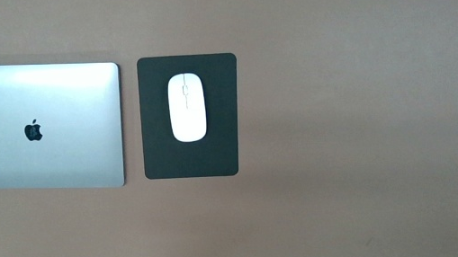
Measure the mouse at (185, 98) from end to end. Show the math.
True size ≈ 11.0 cm
Edge pixels: (183, 74), (191, 141)
Size in pixels = √((191 - 183)² + (141 - 74)²) = 67 px
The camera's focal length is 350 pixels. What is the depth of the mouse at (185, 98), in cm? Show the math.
Distance from the camera = focal length × true size / size in pixels = 350 × 11.0 / 67 = 57.5 cm
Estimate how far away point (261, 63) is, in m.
0.575
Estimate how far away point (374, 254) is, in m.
0.647
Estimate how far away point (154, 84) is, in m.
0.581
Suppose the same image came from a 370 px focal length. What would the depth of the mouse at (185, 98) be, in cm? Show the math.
Distance from the camera = focal length × true size / size in pixels = 370 × 11.0 / 67 = 60.7 cm
